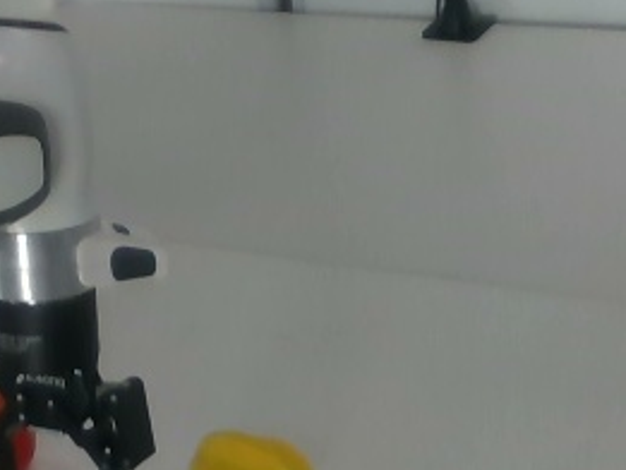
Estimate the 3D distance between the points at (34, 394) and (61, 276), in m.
0.103
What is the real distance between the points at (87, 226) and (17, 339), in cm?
8.9
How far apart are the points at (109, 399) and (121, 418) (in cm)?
1.5
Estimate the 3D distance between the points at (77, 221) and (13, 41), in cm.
12.5
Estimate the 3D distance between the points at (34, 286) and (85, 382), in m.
0.083
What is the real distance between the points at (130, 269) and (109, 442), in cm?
12.8
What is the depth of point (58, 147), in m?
0.922
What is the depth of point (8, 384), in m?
1.018
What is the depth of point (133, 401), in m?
0.988
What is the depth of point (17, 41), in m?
0.893
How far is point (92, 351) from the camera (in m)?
0.994
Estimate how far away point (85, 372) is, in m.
0.989
